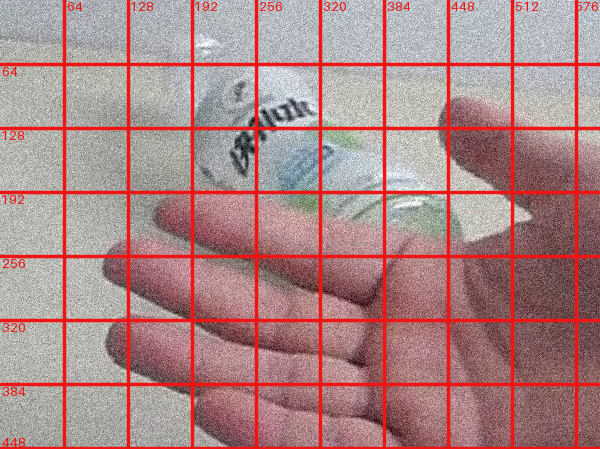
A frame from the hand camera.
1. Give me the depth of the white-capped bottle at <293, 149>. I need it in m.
I'd estimate 0.431 m.
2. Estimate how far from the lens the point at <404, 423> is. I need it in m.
It's 0.236 m away.
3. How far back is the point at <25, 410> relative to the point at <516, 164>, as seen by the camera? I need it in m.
The point at <25, 410> is farther by 0.158 m.
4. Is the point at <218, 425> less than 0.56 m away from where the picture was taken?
Yes
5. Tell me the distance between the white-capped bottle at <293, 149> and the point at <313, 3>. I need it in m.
0.266 m or so.
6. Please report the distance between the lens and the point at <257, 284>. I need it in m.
0.266 m, roughly.
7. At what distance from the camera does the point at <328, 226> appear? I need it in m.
0.275 m or so.
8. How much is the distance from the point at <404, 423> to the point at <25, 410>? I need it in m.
They're about 0.222 m apart.
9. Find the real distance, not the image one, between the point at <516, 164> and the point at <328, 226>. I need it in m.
roughly 0.050 m
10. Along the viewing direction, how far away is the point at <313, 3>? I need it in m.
Somewhere near 0.675 m.
